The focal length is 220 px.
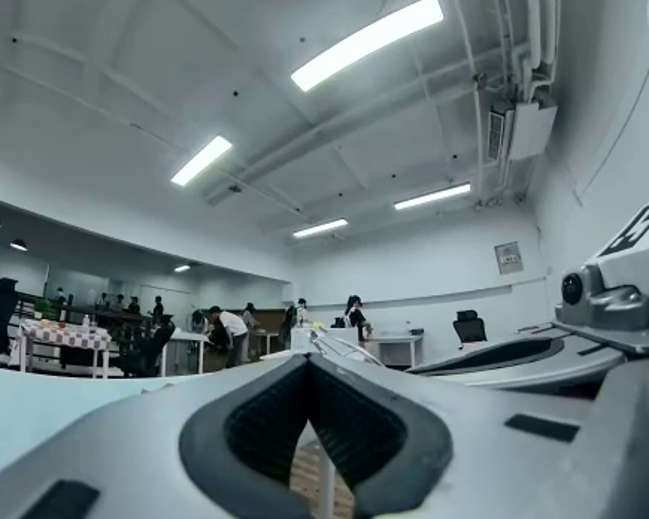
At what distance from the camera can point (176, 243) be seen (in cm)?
344.3

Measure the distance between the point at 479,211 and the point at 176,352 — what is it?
6.573 meters

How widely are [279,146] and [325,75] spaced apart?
178.3 cm

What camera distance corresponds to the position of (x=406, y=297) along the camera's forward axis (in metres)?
4.400

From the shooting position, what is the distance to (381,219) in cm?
463.4

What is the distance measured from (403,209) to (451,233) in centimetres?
104.1

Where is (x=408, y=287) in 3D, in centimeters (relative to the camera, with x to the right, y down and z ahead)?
(167.1, 55.7, 441.9)

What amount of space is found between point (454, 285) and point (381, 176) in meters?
2.420

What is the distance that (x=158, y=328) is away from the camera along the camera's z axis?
6.821 feet

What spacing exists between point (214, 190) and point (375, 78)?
3.206 m

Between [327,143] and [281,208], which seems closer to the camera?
[327,143]

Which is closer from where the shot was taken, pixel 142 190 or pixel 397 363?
pixel 142 190

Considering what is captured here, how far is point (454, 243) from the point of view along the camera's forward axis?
407.5 centimetres

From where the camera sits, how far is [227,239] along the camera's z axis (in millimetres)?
4405

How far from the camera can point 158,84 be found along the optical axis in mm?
1784

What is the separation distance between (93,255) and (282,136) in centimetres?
524.8

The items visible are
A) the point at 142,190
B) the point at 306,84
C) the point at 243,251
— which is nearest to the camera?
the point at 306,84

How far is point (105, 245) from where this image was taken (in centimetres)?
409.6

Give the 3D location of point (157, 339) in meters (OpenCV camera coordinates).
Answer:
(-1.835, 0.923, 2.059)

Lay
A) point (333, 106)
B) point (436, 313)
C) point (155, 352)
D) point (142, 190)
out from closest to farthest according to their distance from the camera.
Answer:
point (155, 352), point (333, 106), point (142, 190), point (436, 313)

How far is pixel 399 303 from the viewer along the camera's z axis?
14.703 ft

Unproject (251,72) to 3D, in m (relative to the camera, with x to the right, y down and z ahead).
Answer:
(-0.752, -2.033, 1.905)

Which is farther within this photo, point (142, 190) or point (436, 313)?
point (436, 313)
